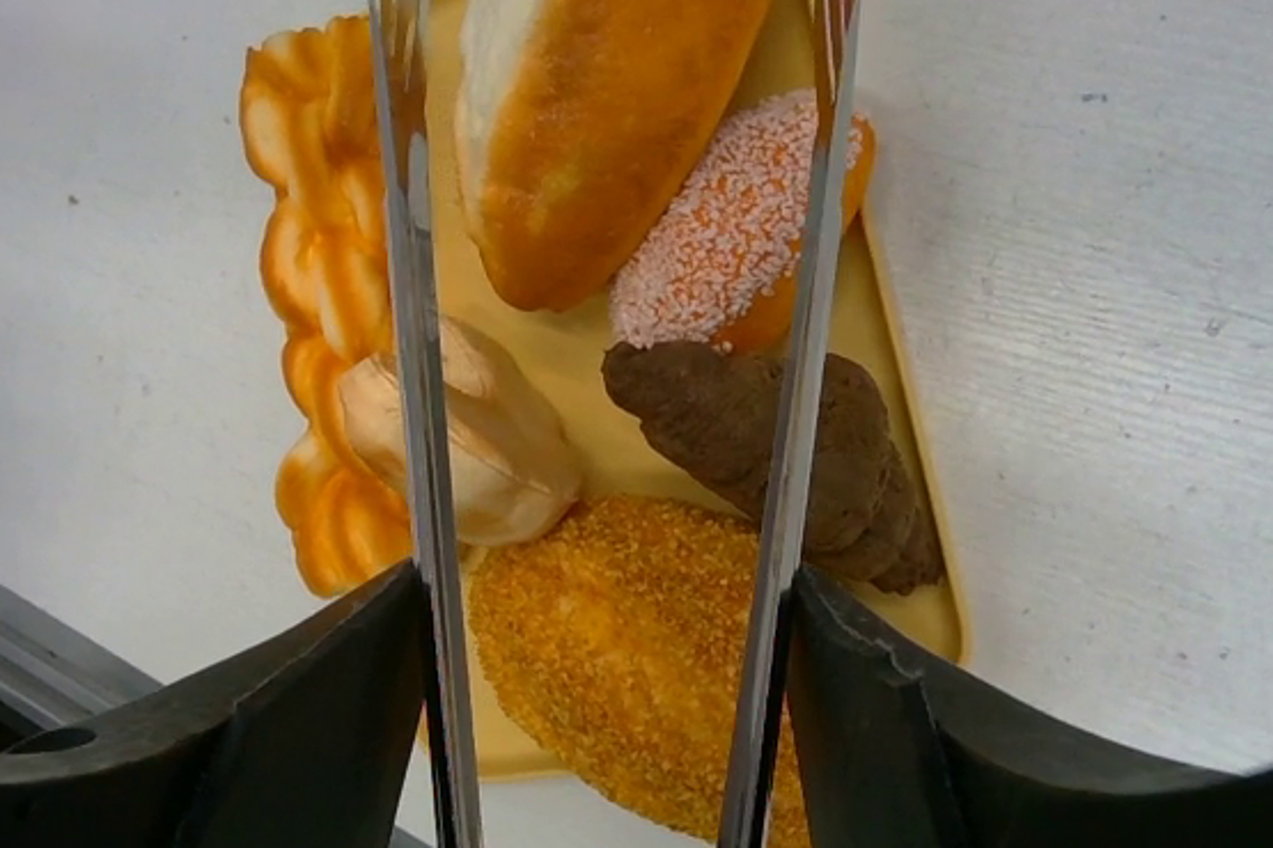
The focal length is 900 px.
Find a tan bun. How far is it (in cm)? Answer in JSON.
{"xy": [606, 30], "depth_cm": 23.4}
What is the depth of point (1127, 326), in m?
0.271
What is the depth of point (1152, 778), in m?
0.065
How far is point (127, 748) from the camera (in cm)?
7.3
